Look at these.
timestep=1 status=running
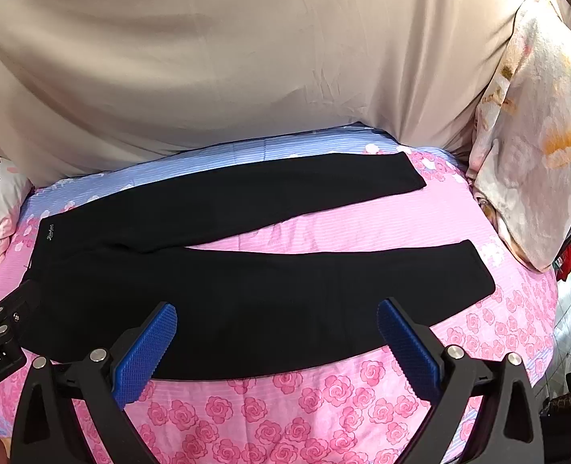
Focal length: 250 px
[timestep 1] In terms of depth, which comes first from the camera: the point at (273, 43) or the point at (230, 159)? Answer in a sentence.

Out of the point at (273, 43) and the point at (230, 159), closest to the camera is the point at (273, 43).

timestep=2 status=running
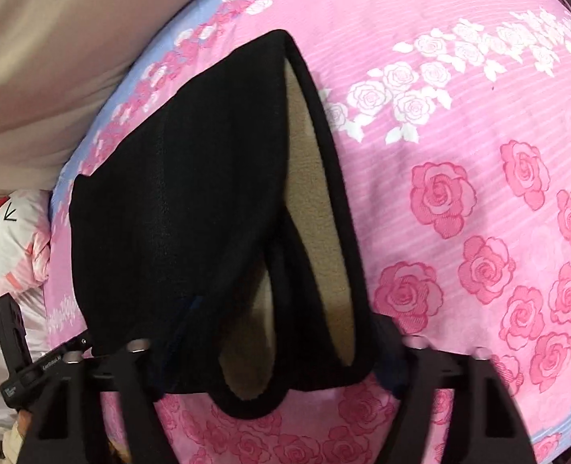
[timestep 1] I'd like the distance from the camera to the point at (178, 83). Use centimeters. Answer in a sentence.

The distance from the camera to the point at (178, 83) comes out to 37.0 centimeters.

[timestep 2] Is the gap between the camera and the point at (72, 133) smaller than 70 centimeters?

Yes.

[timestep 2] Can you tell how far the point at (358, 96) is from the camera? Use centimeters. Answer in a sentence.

The distance from the camera to the point at (358, 96) is 11.8 centimeters.

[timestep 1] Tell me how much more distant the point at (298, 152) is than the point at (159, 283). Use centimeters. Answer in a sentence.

The depth gap between the point at (159, 283) and the farther point at (298, 152) is 20.5 centimeters.

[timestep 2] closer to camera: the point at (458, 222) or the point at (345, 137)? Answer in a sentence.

Measured from the camera, the closer of the point at (458, 222) and the point at (345, 137) is the point at (458, 222).

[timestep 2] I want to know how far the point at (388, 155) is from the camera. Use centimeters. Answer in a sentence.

Relative to the camera, the point at (388, 155) sits at a depth of 10.7 centimeters.

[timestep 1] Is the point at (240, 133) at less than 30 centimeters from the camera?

No.

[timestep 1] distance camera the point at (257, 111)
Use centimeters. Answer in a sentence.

The depth of the point at (257, 111) is 46.7 centimeters.

